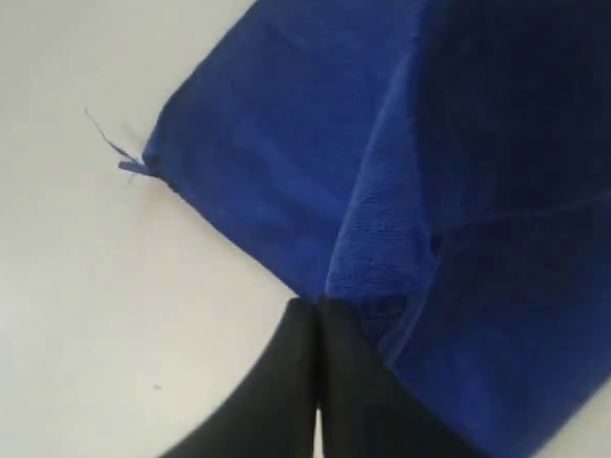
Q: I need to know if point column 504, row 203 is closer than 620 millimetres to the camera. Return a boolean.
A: True
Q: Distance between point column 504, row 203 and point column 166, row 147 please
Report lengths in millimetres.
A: 219 millimetres
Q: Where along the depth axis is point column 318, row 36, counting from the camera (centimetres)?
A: 32.9 centimetres
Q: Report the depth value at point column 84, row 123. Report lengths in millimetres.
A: 344 millimetres
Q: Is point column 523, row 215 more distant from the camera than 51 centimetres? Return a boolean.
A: False
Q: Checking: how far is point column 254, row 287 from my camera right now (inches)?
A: 13.1 inches
